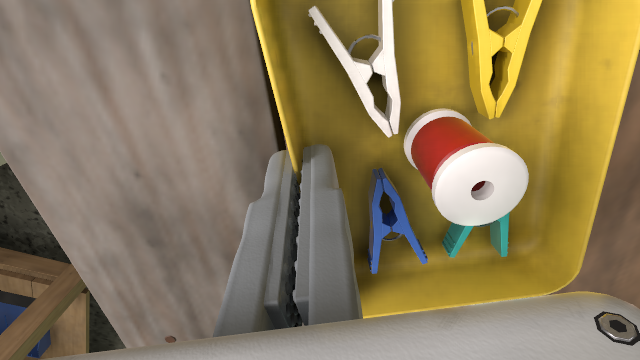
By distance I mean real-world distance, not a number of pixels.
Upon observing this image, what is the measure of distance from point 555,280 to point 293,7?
0.527 feet

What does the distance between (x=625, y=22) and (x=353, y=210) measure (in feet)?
0.37

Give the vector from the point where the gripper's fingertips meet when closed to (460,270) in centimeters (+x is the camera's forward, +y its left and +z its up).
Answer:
(1.4, -7.8, -6.1)

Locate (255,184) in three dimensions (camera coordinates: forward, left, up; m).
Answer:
(0.152, 0.032, -0.002)

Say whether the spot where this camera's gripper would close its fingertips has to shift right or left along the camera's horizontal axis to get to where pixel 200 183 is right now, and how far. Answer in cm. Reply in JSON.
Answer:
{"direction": "left", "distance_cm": 5.2}

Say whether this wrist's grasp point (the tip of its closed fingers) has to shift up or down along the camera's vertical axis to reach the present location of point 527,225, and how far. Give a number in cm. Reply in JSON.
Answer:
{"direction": "down", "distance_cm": 3.7}

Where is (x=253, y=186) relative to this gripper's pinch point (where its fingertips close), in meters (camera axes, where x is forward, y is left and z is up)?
(0.008, 0.026, -0.017)

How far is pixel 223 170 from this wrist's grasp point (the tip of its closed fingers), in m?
0.04

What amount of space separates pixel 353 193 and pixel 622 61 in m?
0.10

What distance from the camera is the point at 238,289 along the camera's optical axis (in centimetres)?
7.1

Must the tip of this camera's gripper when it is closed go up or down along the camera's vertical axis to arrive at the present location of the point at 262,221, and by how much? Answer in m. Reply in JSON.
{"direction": "down", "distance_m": 0.026}

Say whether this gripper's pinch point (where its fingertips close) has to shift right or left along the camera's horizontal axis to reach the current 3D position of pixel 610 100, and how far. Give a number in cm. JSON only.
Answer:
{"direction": "right", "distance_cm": 10.2}

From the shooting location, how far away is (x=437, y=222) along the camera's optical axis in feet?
0.51

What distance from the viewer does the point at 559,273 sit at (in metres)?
0.14

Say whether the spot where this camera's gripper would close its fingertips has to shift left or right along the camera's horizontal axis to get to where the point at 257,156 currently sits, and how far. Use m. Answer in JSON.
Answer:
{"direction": "left", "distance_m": 0.023}

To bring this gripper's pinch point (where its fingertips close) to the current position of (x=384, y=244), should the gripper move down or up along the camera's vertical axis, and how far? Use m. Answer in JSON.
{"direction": "down", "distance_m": 0.048}

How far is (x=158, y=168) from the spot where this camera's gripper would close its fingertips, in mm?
71

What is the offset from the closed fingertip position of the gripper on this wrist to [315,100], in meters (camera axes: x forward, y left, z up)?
(-0.018, -0.005, 0.018)

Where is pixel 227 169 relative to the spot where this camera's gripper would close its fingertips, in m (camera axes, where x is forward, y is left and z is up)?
(0.003, 0.038, -0.009)

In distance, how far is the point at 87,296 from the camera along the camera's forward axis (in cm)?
92.4
